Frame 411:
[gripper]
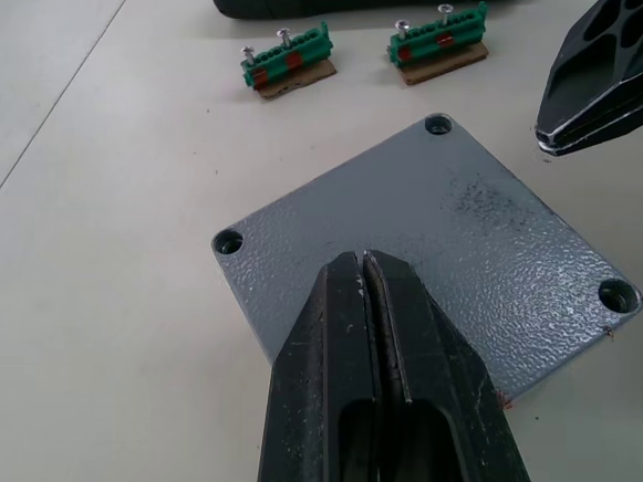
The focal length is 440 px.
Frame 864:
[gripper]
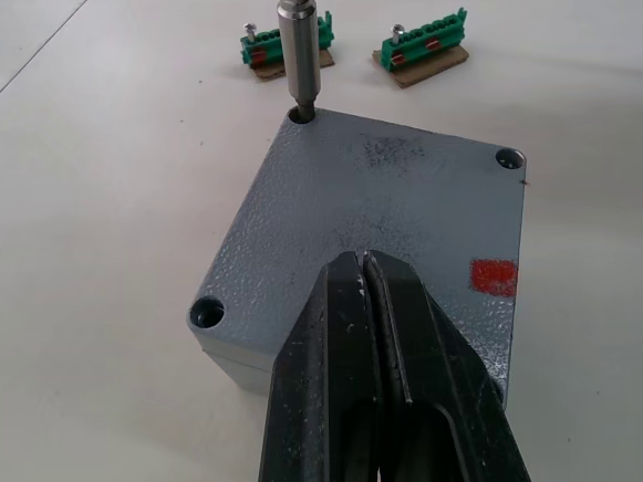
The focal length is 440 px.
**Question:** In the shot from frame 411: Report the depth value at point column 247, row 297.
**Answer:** 0.112 m.

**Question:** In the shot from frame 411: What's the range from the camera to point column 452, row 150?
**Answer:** 0.124 m.

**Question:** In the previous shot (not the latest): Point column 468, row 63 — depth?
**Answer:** 0.202 m.

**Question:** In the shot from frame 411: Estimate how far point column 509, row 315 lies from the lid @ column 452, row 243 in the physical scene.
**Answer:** 0.022 m.

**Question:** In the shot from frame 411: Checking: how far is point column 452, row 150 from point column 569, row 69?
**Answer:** 0.034 m.

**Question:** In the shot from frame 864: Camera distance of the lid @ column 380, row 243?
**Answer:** 0.102 m.

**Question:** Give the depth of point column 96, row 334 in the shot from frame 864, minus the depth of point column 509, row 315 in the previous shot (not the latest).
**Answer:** 0.044 m.

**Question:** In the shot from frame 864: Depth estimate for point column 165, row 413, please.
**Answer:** 0.130 m.

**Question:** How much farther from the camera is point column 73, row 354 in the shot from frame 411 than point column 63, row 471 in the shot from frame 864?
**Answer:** 0.034 m.

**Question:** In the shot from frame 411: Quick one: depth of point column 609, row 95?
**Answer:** 0.091 m.

